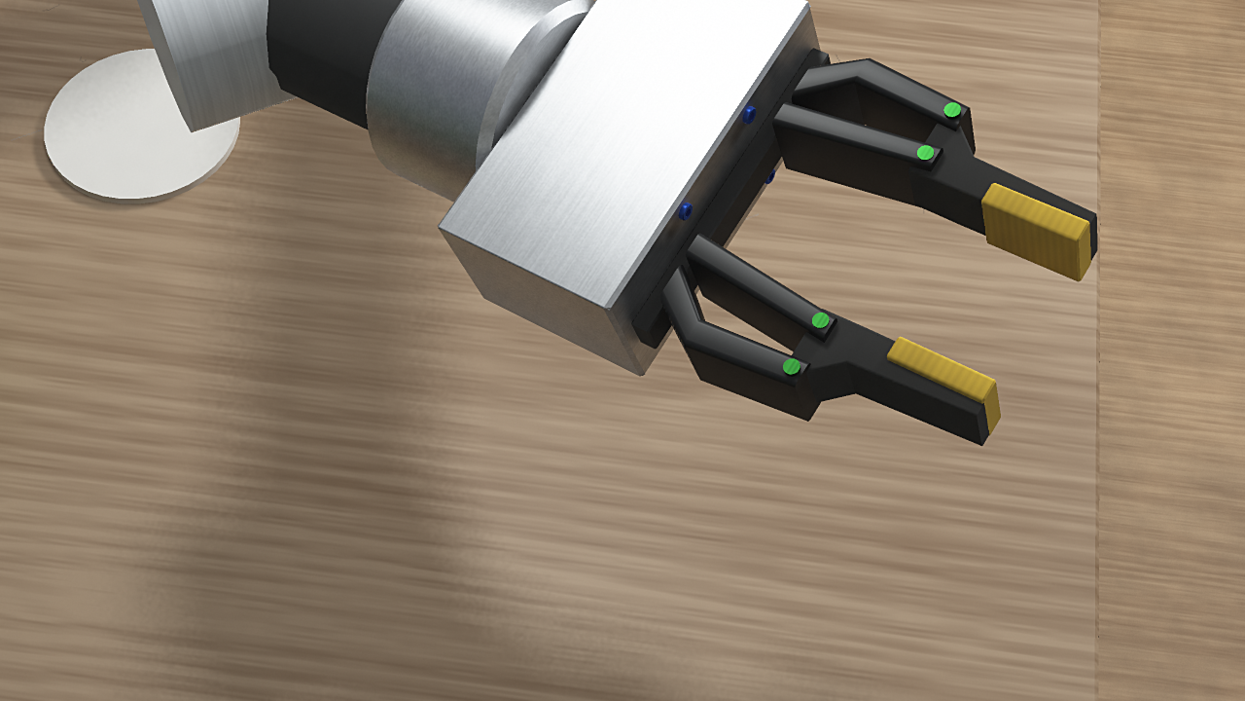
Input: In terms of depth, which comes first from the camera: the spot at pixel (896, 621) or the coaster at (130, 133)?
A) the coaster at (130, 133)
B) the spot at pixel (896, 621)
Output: B
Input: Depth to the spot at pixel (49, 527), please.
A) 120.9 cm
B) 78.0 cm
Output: B
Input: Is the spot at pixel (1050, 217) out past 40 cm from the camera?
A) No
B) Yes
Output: B
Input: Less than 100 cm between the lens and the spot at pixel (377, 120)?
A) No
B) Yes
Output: B
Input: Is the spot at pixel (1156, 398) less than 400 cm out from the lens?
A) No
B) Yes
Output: B
